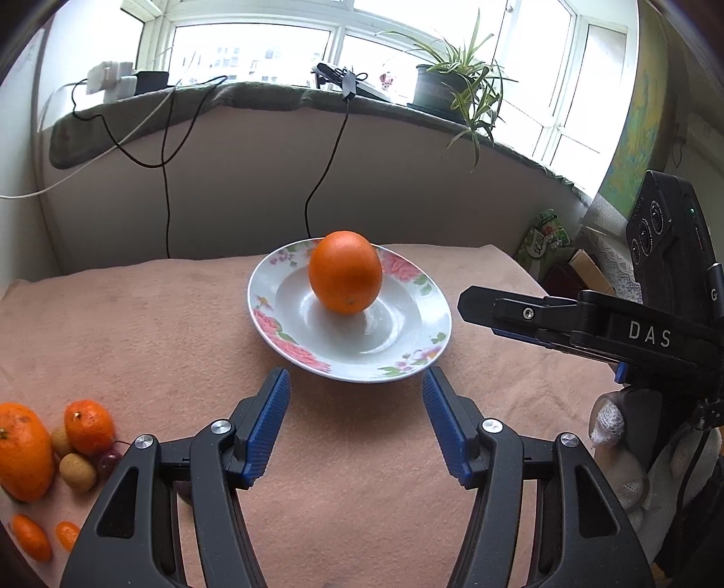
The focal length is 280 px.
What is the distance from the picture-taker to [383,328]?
25.4 centimetres

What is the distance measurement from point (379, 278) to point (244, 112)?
30.3cm

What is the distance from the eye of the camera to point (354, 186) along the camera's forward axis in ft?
1.45

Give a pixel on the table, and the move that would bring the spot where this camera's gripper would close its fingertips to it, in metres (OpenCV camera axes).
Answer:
(158, 326), offset (-0.174, -0.013, 0.068)

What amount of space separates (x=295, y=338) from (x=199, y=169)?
0.30 meters

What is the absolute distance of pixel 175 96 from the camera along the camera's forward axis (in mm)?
237

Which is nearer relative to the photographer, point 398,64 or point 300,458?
point 300,458

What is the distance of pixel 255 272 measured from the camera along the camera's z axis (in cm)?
23.1

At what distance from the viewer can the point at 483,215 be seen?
2.018 feet

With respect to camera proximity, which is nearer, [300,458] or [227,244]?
[300,458]

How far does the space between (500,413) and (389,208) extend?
0.41 metres

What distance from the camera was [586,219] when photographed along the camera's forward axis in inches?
31.56

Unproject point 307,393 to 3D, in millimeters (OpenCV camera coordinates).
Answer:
(-36, 68, 194)

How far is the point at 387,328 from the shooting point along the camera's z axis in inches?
10.04

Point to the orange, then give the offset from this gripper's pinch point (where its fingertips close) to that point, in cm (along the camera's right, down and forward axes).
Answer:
(345, 272), offset (-0.9, -5.6, 8.2)

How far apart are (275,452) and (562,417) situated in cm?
26.6

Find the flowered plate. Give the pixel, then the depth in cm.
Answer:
(431,327), 23.9 cm

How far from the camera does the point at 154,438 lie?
2.45 inches

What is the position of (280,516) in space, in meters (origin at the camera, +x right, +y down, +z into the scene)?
(-0.044, 0.125, 0.122)
